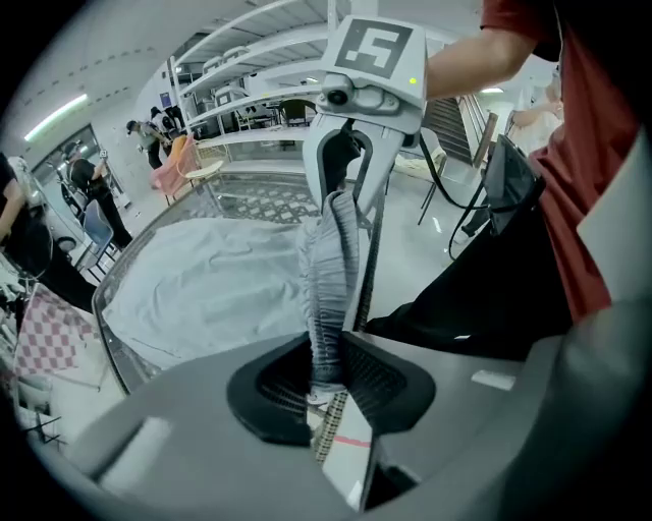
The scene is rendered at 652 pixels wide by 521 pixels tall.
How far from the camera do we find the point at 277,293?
0.196 metres

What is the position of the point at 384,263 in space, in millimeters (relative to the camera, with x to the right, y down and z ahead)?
(448, 49, 1085)

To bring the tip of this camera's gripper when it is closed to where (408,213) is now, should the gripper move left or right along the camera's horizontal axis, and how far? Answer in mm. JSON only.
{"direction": "right", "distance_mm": 845}

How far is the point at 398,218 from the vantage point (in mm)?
1362

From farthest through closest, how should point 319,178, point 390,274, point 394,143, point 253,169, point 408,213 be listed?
point 253,169
point 408,213
point 390,274
point 319,178
point 394,143

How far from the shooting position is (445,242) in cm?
119.2

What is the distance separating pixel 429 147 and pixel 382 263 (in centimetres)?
117.1

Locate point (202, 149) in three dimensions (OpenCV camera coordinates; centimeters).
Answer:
(-176.8, -156.4, 158.4)

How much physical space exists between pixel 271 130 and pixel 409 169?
1.539 metres

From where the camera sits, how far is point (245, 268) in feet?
0.726

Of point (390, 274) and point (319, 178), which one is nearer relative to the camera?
point (319, 178)

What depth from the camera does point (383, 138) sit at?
11.8 centimetres

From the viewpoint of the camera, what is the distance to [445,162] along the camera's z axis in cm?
97.2

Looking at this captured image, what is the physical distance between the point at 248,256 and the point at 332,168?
18.4cm

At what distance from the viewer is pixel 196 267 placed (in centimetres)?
19.1

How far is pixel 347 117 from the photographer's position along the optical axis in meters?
0.122

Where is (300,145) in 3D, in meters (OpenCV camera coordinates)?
(-0.380, -1.769, 2.090)

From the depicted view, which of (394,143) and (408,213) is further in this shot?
(408,213)

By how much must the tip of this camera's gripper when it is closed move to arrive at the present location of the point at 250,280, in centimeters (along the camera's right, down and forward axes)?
(-11.5, -1.9, 9.7)

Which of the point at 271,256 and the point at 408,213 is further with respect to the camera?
the point at 408,213

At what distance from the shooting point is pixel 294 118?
1.613 metres

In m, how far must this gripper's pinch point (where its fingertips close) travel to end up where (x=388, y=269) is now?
1.053

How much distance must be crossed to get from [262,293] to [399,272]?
41.57 inches

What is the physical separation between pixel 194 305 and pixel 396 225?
4.800 ft

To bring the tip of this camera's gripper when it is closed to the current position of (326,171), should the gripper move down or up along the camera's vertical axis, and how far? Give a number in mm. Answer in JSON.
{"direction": "up", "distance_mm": 148}

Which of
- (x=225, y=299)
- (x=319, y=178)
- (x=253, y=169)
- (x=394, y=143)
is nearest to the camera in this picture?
(x=394, y=143)

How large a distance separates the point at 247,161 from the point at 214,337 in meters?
2.835
